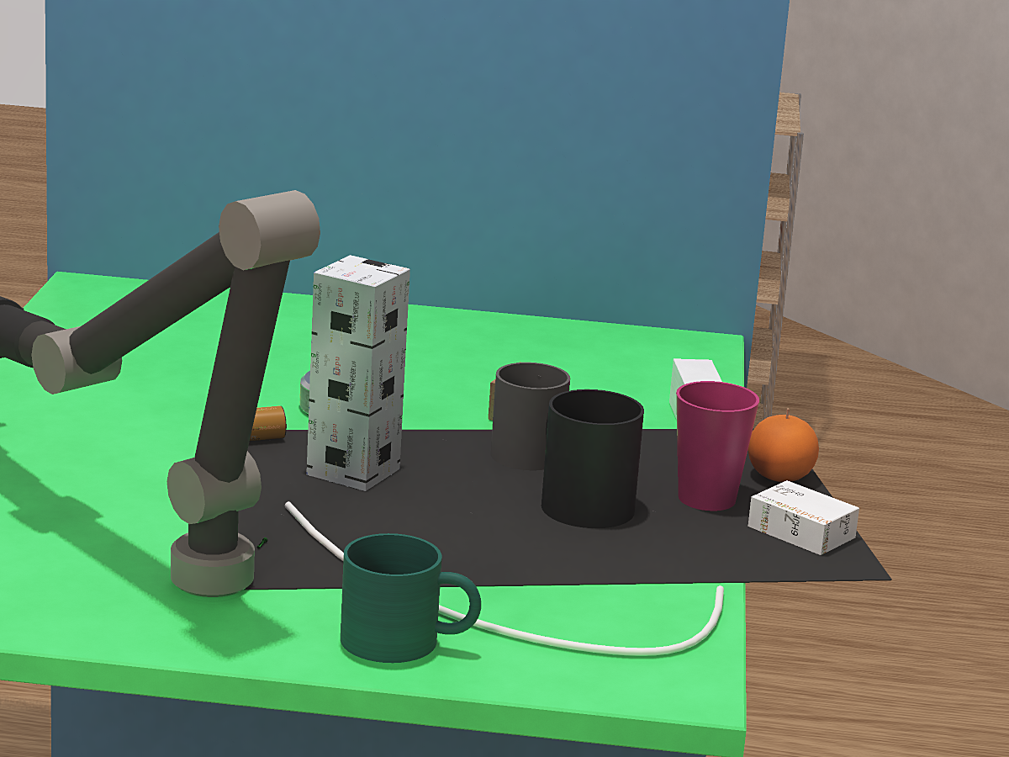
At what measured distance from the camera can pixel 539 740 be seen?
2891 mm

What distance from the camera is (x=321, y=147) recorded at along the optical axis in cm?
264.2

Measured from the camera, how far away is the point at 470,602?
186.4 cm

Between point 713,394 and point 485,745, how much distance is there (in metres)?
0.859

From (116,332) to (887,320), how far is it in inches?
135.54

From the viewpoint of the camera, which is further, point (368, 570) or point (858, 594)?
point (858, 594)

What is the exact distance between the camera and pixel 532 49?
257.6 centimetres

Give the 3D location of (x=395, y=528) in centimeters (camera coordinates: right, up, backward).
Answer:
(-10.2, -14.0, -210.1)

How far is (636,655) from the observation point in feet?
6.212

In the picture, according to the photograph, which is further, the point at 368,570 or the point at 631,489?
the point at 631,489

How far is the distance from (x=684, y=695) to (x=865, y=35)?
11.331ft

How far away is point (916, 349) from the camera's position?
16.790 feet

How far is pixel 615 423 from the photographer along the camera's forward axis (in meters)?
2.097

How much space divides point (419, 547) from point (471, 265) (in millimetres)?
824

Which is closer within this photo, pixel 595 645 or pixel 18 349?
pixel 595 645

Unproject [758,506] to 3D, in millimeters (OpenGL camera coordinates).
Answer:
(242, -122, -2141)

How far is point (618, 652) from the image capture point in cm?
189.1
